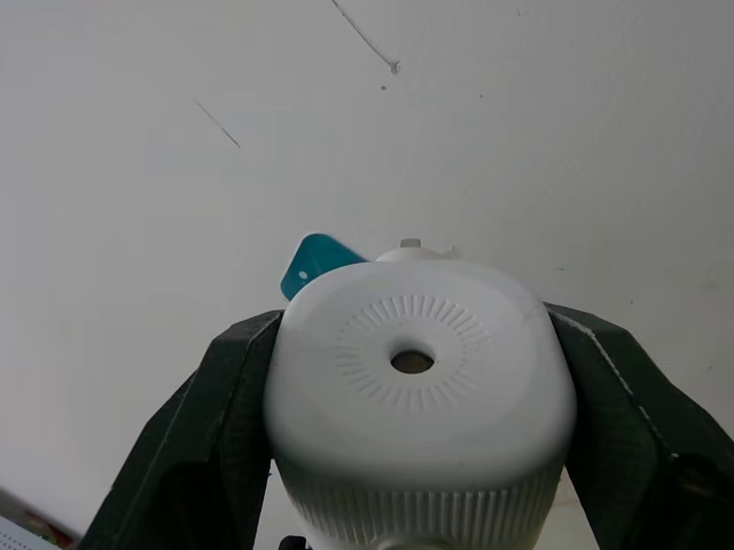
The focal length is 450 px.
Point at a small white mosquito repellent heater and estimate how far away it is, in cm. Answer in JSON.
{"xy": [421, 401], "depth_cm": 7.4}
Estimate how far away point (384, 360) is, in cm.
8.2
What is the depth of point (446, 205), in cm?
25.8
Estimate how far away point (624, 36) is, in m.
0.204
